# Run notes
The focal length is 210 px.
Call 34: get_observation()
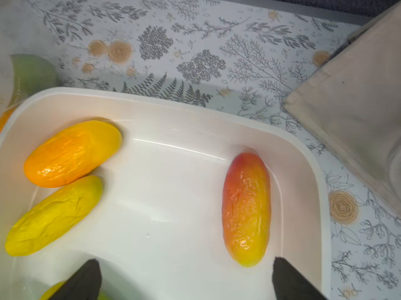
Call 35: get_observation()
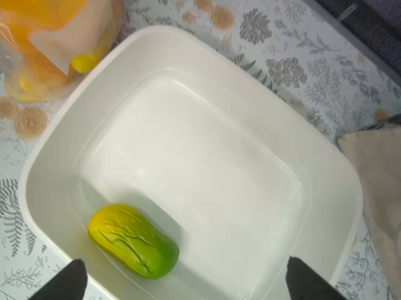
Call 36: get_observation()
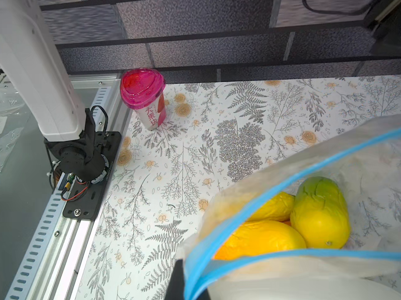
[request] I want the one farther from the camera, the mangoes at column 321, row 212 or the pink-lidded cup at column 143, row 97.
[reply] the pink-lidded cup
